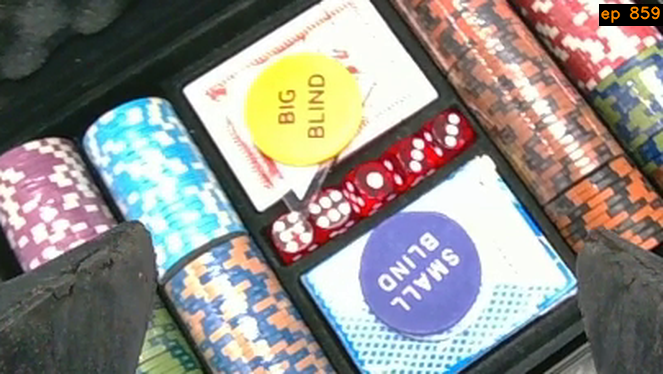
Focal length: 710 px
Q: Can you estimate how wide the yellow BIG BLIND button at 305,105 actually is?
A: Probably around 1.9 in.
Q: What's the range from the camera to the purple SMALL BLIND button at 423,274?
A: Roughly 10.6 in from the viewpoint.
